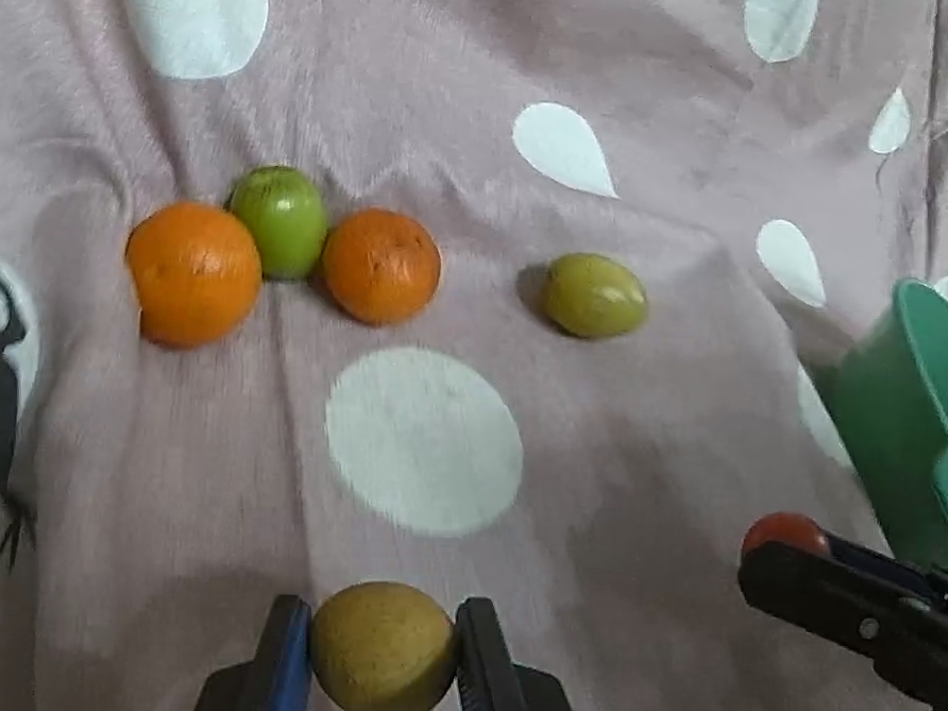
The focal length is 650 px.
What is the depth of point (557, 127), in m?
0.291
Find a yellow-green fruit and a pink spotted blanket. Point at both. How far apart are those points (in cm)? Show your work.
Yellow-green fruit: at (594, 281), depth: about 23.9 cm
Pink spotted blanket: at (390, 27), depth: about 23.3 cm
Offset across the image: about 13.8 cm
Depth offset = 23.9 - 23.3 = 0.6 cm
Total distance = sqrt(offset across the image^2 + depth offset^2) = sqrt(13.8^2 + 0.6^2) = 13.8 cm
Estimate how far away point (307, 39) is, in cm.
20.9
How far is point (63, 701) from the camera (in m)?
0.116
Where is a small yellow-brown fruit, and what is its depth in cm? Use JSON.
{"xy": [383, 652], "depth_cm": 10.4}
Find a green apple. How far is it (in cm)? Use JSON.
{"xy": [282, 219], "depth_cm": 20.2}
